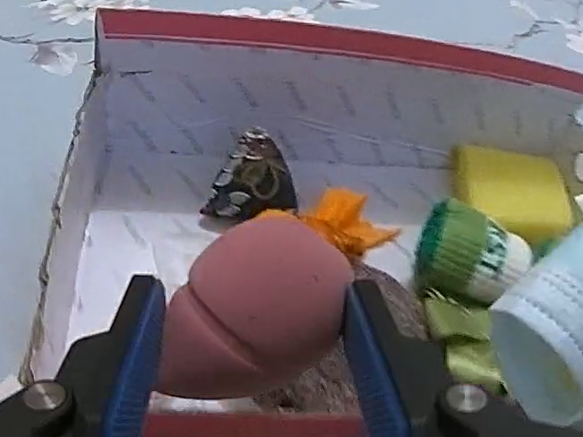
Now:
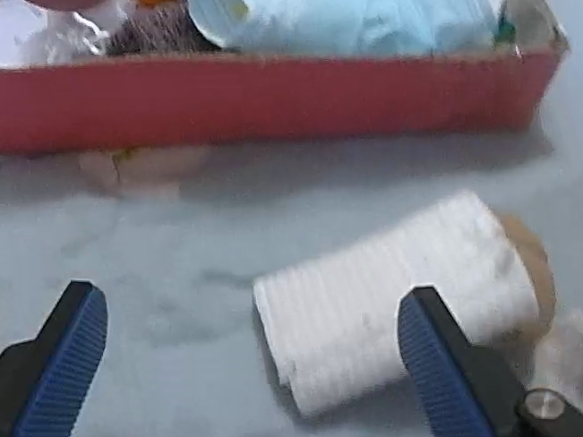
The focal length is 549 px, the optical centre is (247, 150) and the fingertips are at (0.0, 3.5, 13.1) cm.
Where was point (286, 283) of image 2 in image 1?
out of view
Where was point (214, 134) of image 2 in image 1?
out of view
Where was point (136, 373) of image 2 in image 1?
out of view
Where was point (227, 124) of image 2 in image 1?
[352, 434]
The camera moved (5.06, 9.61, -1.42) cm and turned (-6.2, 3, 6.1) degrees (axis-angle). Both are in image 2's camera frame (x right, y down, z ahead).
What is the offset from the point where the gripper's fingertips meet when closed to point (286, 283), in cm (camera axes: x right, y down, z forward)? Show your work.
Match in image 1: out of view, so can't triangulate
Estimated depth ≈ 17.1 cm
Right of the camera = (x - centre x) × depth / focal length = (286 - 247) × 17.1 / 549 = 1.2 cm
Down from the camera = (y - centre y) × depth / focal length = (283 - 150) × 17.1 / 549 = 4.1 cm
From the fingertips = (right, down, depth) - fingertips = (1.2, 4.1, 17.1) - (0.0, 3.5, 13.1) = (1.2, 0.6, 4.0) cm
Would closing now pinch that exact spot? no
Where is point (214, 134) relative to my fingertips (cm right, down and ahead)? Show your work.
Match in image 1: out of view, so can't triangulate
Estimated depth ≈ 22.0 cm
Right of the camera = (x - centre x) × depth / focal length = (214 - 247) × 22.0 / 549 = -1.3 cm
Down from the camera = (y - centre y) × depth / focal length = (134 - 150) × 22.0 / 549 = -0.6 cm
From the fingertips = (right, down, depth) - fingertips = (-1.3, -0.6, 22.0) - (0.0, 3.5, 13.1) = (-1.3, -4.1, 8.9) cm
Would closing now pinch that exact spot? no
